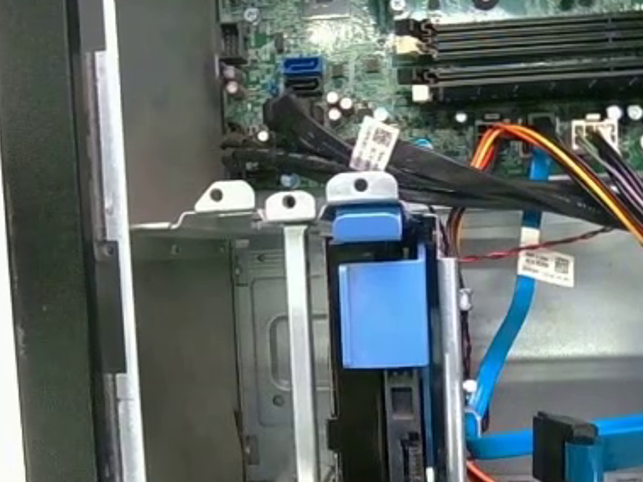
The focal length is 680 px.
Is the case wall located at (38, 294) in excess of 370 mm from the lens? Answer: No.
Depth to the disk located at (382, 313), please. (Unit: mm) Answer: 165
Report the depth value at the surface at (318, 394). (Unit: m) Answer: 0.175
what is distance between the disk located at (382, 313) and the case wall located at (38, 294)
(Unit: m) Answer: 0.081
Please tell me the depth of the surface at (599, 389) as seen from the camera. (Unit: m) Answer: 0.305
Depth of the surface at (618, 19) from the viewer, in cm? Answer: 28.4
